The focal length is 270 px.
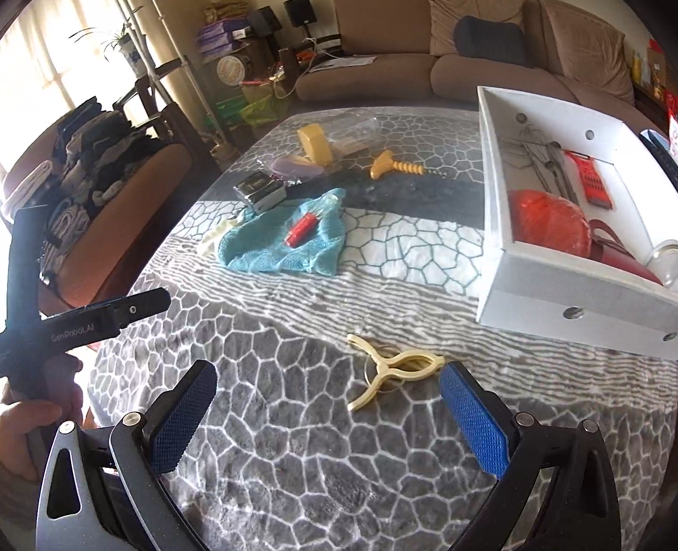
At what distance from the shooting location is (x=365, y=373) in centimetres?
21.8

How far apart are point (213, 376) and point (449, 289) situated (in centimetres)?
21.9

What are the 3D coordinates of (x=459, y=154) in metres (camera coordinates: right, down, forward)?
(0.197, -0.198, 0.379)

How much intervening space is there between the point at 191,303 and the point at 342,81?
1052mm

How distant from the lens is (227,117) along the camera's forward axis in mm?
1374

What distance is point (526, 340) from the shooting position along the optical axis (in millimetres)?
197

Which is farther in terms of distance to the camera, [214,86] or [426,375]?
[214,86]

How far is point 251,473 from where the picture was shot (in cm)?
18.0

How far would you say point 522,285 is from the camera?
15.9cm

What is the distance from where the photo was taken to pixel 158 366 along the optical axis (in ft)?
0.876

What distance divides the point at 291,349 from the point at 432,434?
149 mm

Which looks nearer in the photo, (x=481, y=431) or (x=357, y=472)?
(x=481, y=431)

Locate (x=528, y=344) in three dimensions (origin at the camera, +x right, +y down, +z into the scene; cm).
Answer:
(17.1, 6.1, 19.5)

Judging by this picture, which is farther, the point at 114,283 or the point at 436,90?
the point at 436,90

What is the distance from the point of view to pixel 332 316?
260 mm

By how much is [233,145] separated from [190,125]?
40.9 cm

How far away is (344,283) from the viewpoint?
0.279 meters

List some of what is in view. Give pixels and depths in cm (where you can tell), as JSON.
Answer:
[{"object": "brown sofa", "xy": [470, 76], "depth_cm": 72.0}, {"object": "white box", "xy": [555, 280], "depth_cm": 13.9}, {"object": "red grater", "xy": [591, 178]}, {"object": "cream clothes peg", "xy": [393, 368], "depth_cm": 21.1}]
